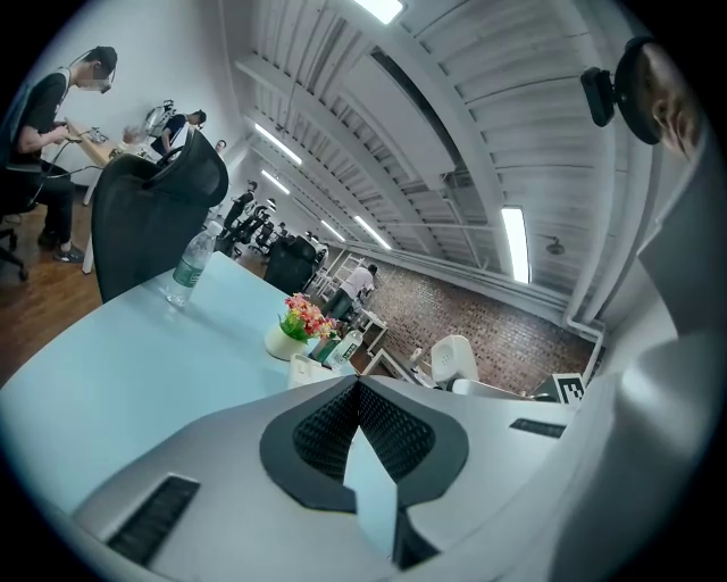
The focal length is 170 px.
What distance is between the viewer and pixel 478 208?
203.1 cm

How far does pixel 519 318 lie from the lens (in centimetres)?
223.7

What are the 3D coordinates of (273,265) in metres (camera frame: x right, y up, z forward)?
(-0.764, 0.209, 1.369)

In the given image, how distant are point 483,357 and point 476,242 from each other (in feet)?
6.351

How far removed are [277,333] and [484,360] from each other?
3121 mm

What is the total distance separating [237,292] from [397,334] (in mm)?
3602

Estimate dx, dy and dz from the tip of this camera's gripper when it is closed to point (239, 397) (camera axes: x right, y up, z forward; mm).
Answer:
(-247, -156, 148)

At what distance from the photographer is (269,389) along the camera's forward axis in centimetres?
33.1

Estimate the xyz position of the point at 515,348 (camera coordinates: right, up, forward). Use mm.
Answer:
(2413, -929, 2099)

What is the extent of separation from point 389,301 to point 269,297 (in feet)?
12.645

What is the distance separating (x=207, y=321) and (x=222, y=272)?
1.302 feet

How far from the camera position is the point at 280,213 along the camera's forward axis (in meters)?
4.511

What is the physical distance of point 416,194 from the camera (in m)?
2.712

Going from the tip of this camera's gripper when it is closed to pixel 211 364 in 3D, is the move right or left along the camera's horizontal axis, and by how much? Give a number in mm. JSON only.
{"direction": "left", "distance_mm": 320}

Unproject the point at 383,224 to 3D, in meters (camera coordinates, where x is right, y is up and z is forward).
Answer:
(0.543, 1.679, 4.226)

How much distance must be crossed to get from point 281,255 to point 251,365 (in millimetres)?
1232

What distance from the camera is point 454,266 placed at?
3.094m

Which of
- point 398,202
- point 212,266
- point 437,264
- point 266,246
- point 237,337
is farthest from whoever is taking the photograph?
point 266,246

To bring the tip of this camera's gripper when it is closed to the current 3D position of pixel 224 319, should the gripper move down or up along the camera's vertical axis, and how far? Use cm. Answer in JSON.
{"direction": "down", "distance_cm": 3.5}

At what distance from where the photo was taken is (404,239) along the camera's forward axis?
435.2cm

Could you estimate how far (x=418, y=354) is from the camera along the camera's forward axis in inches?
80.53

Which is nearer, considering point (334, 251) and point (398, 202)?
point (398, 202)

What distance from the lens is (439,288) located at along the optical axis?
11.981 feet

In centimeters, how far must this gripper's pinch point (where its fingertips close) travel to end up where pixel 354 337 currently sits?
55.1

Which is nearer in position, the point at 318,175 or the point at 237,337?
the point at 237,337

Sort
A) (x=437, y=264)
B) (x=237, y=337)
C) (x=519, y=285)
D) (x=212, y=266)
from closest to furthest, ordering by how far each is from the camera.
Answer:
(x=237, y=337)
(x=212, y=266)
(x=519, y=285)
(x=437, y=264)

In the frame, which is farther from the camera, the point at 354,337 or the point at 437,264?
the point at 437,264
